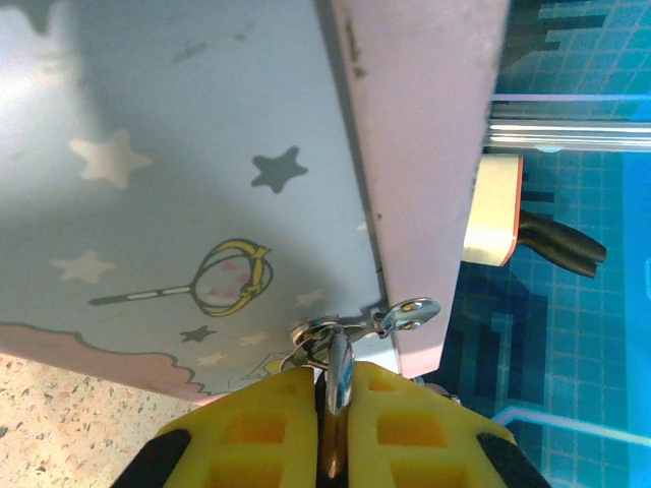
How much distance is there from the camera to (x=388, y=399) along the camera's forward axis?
7.3 cm

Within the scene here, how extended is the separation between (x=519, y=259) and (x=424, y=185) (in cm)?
72.3

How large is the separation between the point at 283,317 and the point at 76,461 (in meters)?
0.132

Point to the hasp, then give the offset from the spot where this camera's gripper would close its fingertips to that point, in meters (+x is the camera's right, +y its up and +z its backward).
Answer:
(407, 313), offset (0.018, 0.018, 0.001)

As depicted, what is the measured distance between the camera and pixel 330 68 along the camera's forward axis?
0.038 meters

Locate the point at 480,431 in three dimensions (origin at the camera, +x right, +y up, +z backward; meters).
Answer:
(0.025, -0.030, -0.063)

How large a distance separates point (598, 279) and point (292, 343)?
731mm

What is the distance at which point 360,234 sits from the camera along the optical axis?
2.43 inches

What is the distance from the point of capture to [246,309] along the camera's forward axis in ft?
0.234

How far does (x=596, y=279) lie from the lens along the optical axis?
2.144 ft

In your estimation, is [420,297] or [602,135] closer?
[420,297]

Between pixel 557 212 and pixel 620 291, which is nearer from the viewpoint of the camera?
pixel 620 291

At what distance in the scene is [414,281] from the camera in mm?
80

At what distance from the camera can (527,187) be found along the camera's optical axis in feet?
2.423

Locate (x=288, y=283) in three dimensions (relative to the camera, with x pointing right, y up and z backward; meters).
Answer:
(-0.006, -0.007, -0.068)

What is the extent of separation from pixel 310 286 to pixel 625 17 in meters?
0.685

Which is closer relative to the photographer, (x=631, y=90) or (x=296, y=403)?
(x=296, y=403)

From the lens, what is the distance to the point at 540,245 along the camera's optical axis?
21.01 inches
